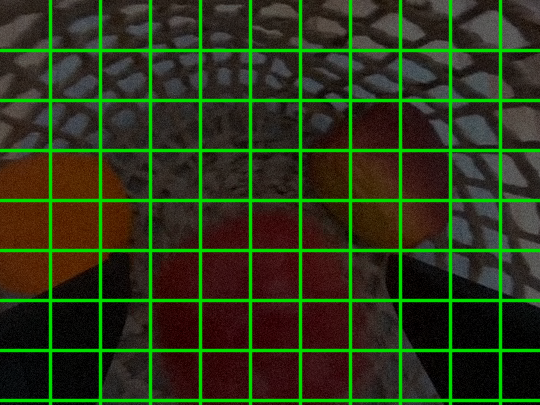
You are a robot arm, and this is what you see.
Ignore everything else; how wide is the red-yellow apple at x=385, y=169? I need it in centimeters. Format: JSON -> {"estimate_cm": 7.2}
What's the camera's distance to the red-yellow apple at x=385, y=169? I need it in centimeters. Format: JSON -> {"estimate_cm": 19.1}
